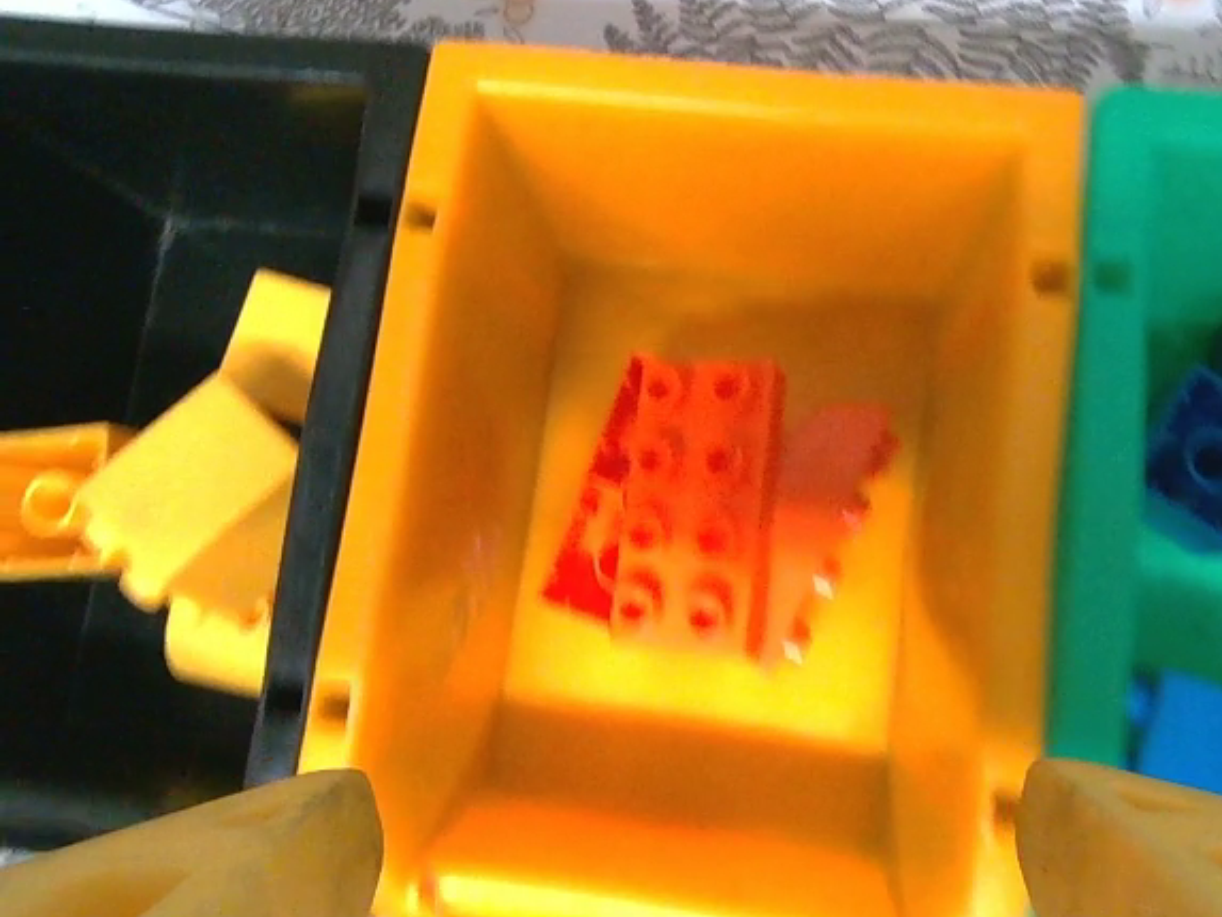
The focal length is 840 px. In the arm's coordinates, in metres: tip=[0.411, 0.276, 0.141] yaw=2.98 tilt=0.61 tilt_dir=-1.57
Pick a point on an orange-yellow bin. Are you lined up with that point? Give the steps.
Orange-yellow bin: pixel (674, 813)
Spot straight below the gripper: (744, 705)
Gap right in the image: about -0.018 m
Gap up in the image: about -0.026 m
Image right, in the arm's axes = (cos(yaw), sin(yaw)) = (cos(2.98), sin(2.98)) = (-0.987, 0.161)
Image up, in the arm's axes = (-sin(yaw), cos(yaw)) = (-0.161, -0.987)
Move = gap right * image right + gap up * image up = -0.018 * (-0.987, 0.161) + (-0.026) * (-0.161, -0.987) = (0.022, 0.023) m
Target = tip + move = (0.411, 0.276) + (0.022, 0.023) = (0.433, 0.299) m
Length of the move = sqrt(0.022^2 + 0.023^2) = 0.032 m
Lined up (within 0.02 m)? 0.032 >= 0.02, so no
